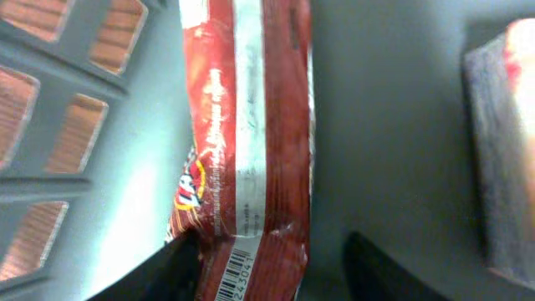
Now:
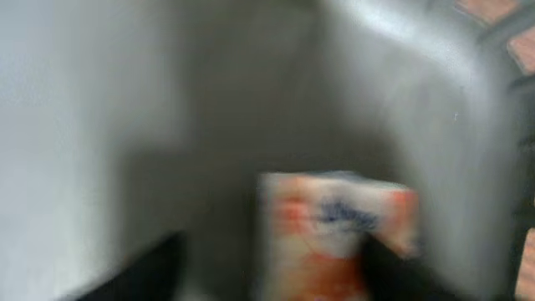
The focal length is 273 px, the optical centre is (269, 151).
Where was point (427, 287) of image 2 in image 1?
on the gripper
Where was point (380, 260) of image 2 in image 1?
on the gripper
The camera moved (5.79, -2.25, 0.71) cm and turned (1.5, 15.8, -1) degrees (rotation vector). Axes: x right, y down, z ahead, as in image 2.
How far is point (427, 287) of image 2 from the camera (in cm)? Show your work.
Same point in image 1: it moves with the camera, so can't triangulate
Estimated depth: about 5.8 cm
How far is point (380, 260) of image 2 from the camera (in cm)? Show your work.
Same point in image 1: it moves with the camera, so can't triangulate
Estimated depth: about 7.3 cm
